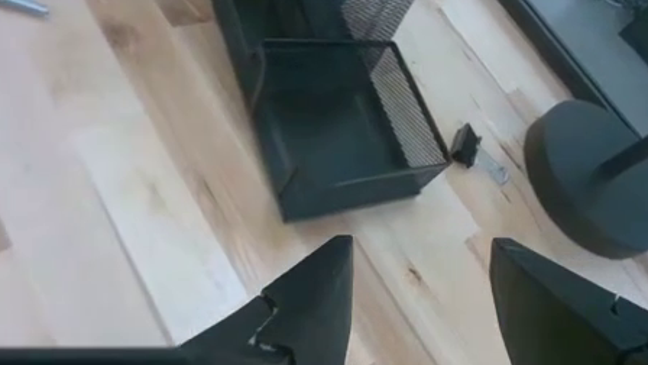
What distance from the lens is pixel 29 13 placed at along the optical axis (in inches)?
12.14

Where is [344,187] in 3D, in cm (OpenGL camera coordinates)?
(1.4, -0.3, -28.6)

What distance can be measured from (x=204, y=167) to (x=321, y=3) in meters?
0.134

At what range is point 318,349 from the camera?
74 mm

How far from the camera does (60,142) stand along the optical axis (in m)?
0.277

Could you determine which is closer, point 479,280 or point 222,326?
point 222,326

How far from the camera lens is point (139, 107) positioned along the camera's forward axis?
0.302 meters

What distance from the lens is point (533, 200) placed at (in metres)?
0.379

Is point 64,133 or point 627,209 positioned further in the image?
point 627,209

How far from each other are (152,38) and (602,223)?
0.367 m

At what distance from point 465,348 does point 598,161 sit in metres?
0.218

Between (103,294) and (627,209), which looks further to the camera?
(627,209)

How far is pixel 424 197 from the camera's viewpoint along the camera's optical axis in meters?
0.343

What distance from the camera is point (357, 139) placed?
34.5 cm

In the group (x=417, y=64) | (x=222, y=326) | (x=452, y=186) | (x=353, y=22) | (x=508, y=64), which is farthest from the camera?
(x=508, y=64)

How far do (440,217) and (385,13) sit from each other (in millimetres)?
149

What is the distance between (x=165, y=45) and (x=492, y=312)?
0.289 meters

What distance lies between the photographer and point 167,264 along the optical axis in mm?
265

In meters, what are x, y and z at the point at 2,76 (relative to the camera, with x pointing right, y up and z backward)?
(-0.180, 0.060, -0.284)

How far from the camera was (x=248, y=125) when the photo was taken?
0.322m

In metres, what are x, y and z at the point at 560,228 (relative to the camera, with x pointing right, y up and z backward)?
(0.199, -0.039, -0.374)

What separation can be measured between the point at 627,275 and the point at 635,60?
252.9 centimetres

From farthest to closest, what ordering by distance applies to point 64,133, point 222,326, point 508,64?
point 508,64 → point 64,133 → point 222,326
